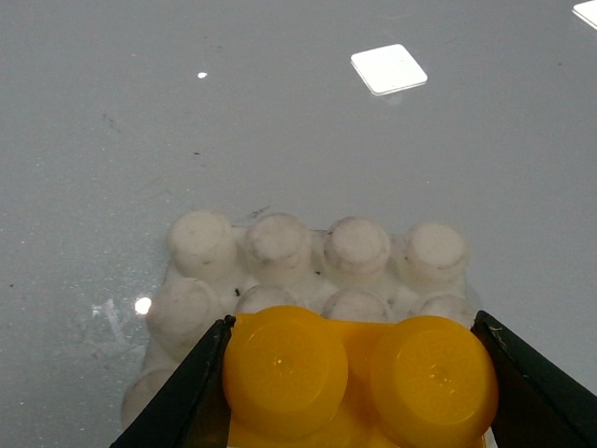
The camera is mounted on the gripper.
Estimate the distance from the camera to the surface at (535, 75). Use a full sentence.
The distance from the camera to the surface at (535, 75) comes out to 276 millimetres.
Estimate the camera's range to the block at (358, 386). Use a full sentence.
Relative to the camera, the block at (358, 386) sits at a depth of 94 millimetres.
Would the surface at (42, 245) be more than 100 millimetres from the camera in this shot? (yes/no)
Yes.
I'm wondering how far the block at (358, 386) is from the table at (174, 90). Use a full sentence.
The actual distance between the table at (174, 90) and the block at (358, 386) is close to 225 millimetres.
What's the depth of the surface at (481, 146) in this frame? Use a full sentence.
The surface at (481, 146) is at a depth of 239 millimetres.
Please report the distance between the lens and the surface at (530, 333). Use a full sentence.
From the lens, the surface at (530, 333) is about 180 millimetres away.
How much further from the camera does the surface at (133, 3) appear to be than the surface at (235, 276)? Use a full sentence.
The difference in camera distance, the surface at (133, 3) minus the surface at (235, 276), is 152 millimetres.
